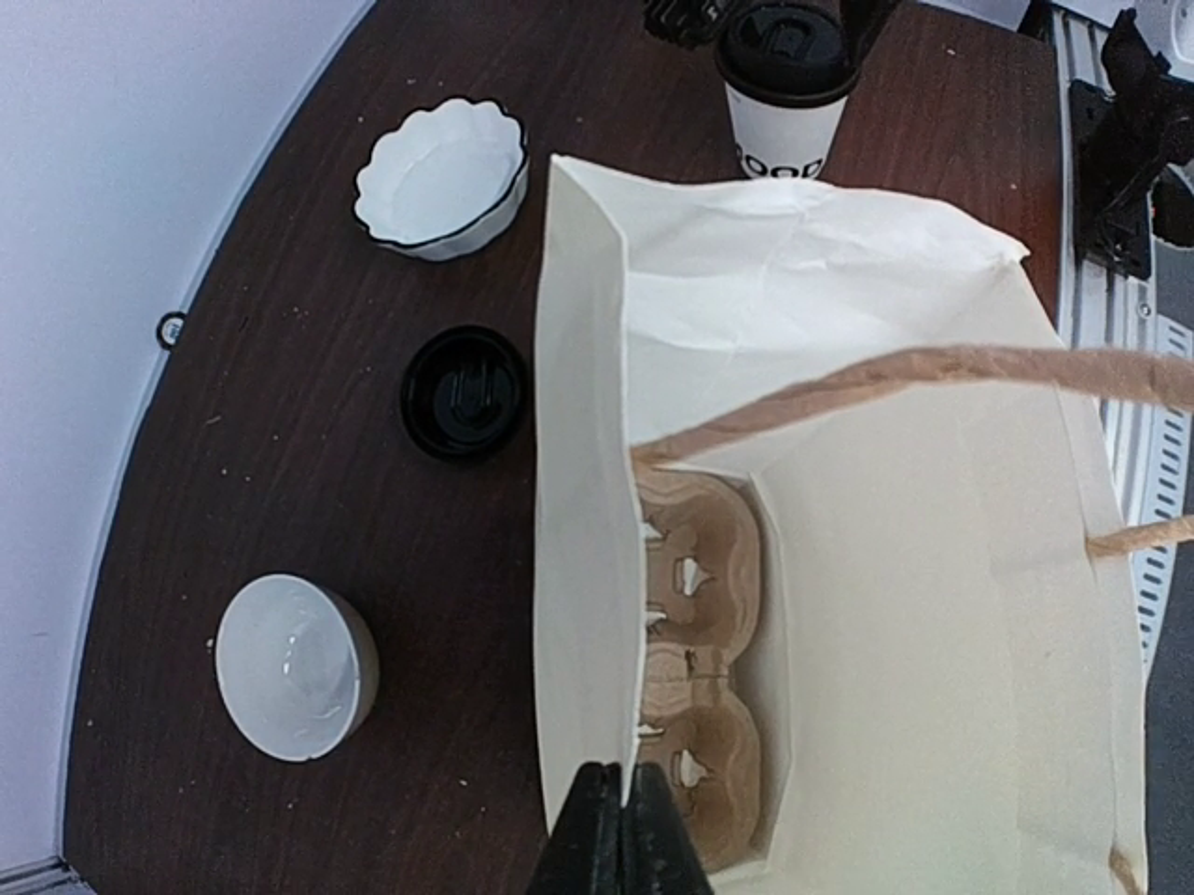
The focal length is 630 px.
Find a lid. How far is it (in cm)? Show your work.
Location: (461, 396)
Endpoints: (463, 327), (463, 459)
Size in pixels = 459 - 327 = 132 px
True size ≈ 8.7 cm
Depth = focal length · true size / size in pixels = 630 · 8.7 / 132 = 41.5 cm
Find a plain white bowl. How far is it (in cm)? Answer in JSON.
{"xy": [295, 653], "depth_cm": 37.8}
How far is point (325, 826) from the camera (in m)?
0.372
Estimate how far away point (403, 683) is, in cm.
38.4
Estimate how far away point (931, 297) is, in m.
0.151
